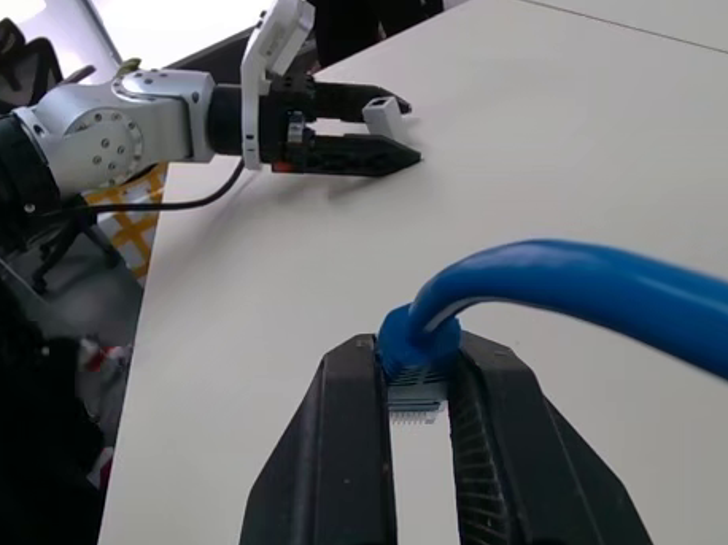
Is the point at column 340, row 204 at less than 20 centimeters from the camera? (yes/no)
no
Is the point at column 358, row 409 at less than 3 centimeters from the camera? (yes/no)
no
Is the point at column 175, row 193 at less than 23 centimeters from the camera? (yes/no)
no
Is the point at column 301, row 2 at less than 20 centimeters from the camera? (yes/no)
no
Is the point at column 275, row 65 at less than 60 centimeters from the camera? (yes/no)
yes
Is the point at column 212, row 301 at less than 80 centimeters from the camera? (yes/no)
yes
